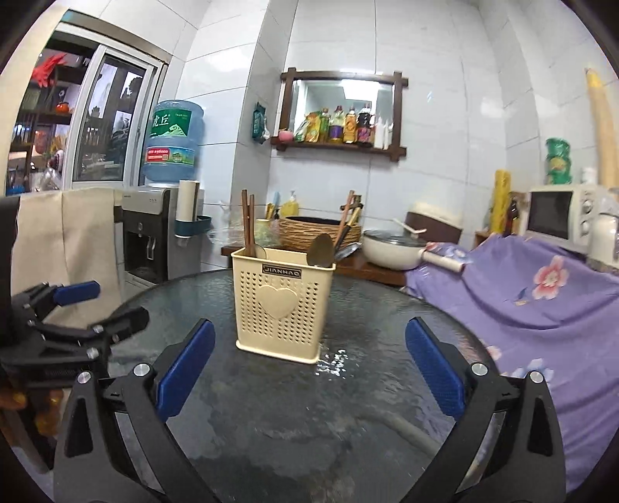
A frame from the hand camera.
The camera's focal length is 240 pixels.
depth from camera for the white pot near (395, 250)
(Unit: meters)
Estimated at 0.867 meters.
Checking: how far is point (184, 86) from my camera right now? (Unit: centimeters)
Roughly 100.4 centimeters.
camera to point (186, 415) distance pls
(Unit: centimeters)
Somewhere near 19.8 centimeters.
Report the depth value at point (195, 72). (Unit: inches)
Roughly 38.3 inches from the viewpoint.
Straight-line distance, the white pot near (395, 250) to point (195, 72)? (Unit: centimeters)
roughly 142.3 centimeters
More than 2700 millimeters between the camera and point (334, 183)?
No.
